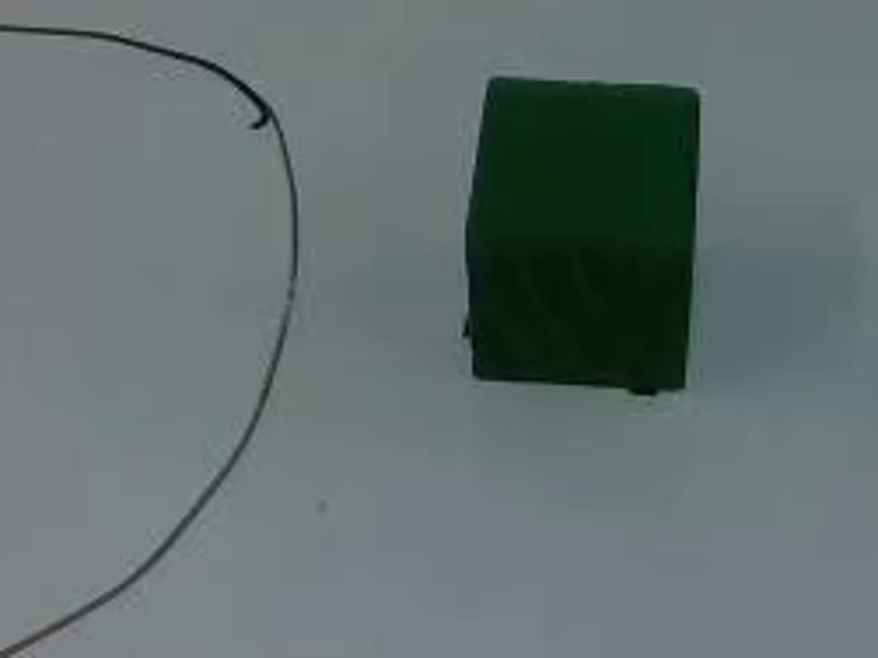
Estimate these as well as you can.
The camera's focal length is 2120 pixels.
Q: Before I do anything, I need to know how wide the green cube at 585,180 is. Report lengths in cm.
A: Somewhere near 4.8 cm.
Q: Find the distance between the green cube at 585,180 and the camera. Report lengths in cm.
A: Maybe 45.6 cm.
